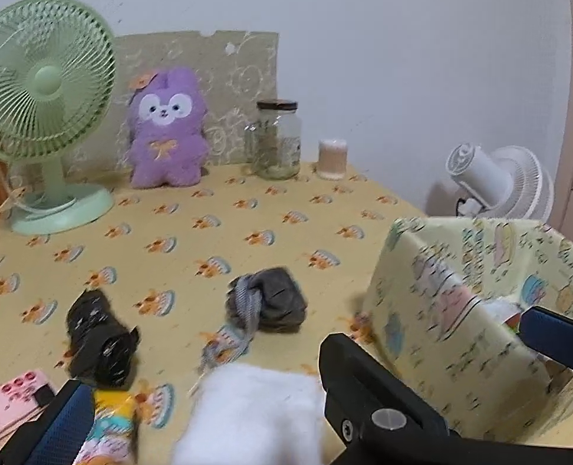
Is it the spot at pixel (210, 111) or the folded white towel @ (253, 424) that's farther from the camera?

the spot at pixel (210, 111)

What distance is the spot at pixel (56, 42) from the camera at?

about 324 mm

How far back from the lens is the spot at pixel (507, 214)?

about 727 mm

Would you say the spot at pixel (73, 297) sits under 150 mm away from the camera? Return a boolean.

false

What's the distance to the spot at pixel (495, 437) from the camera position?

about 141 mm

